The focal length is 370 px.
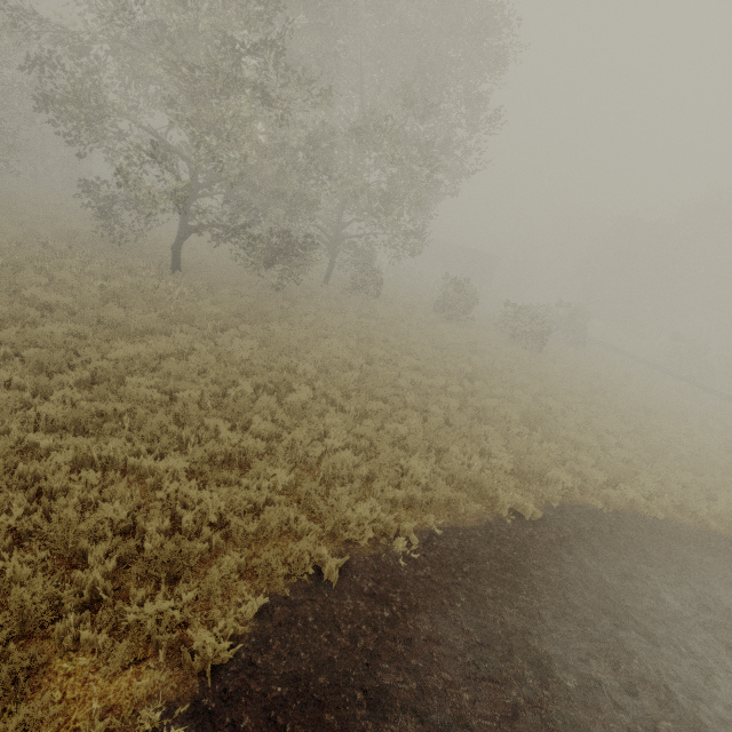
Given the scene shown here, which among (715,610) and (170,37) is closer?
(715,610)

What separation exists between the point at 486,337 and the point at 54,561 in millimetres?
21468

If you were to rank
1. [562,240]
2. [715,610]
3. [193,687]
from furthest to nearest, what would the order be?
[562,240]
[715,610]
[193,687]

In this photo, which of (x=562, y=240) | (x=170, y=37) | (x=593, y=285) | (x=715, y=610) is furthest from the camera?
(x=562, y=240)

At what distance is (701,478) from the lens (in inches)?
458

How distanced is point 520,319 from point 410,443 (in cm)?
2060

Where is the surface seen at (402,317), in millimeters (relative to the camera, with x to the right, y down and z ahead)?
(2213, -2986, 22484)

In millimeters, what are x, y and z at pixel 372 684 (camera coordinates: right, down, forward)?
(75, 3818, 4387)

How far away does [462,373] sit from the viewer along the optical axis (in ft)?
51.2

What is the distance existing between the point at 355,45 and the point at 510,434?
19.8m

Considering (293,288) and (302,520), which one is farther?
(293,288)

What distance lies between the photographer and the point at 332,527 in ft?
20.3

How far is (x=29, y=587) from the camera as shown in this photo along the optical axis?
3.96 m

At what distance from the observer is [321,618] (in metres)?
4.92

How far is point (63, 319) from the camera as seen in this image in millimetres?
10258

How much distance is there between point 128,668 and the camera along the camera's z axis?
3885 mm

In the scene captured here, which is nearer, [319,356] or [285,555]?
[285,555]

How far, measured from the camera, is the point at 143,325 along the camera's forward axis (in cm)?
1084

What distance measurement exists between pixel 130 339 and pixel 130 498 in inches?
251

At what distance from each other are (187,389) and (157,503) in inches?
138

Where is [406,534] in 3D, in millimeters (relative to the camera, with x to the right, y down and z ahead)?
(725, 3012, 6535)
